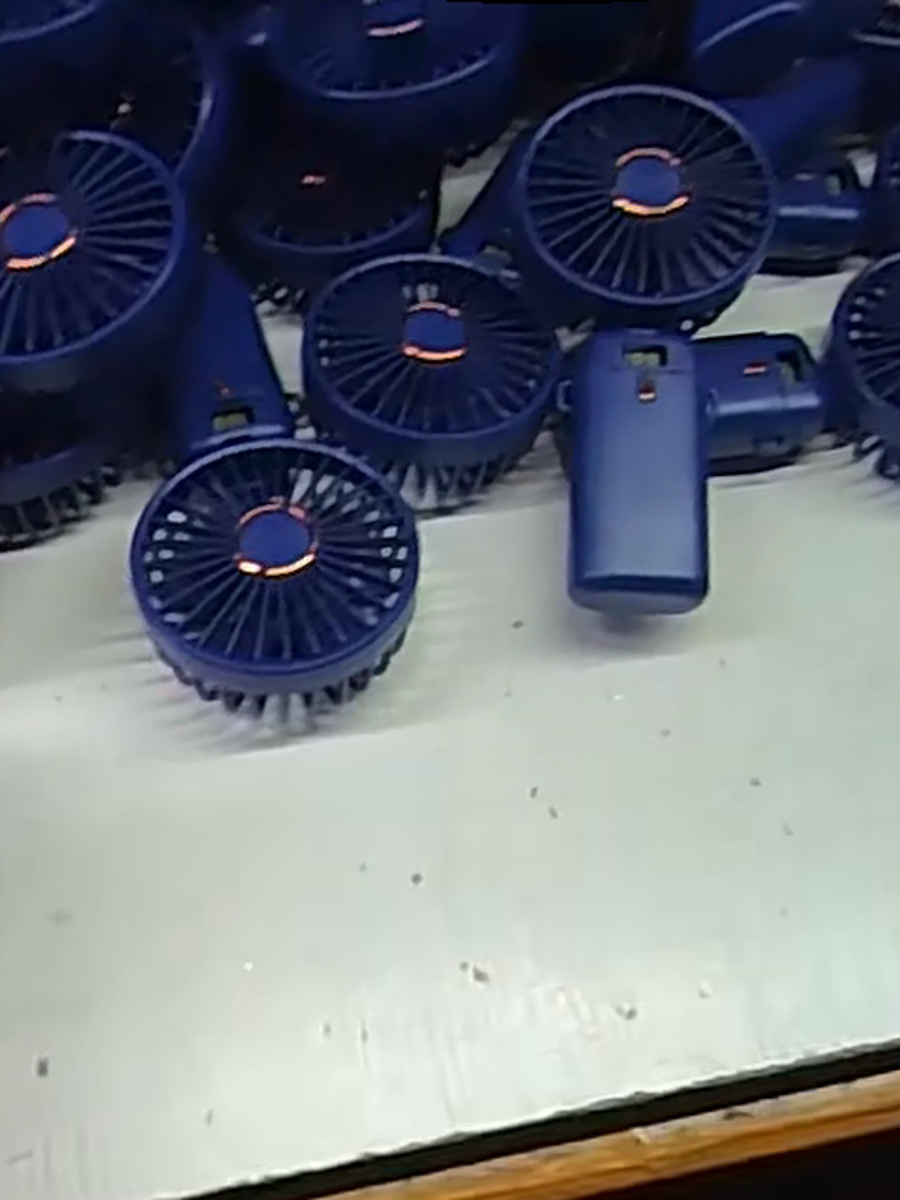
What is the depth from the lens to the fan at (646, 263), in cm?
42.5
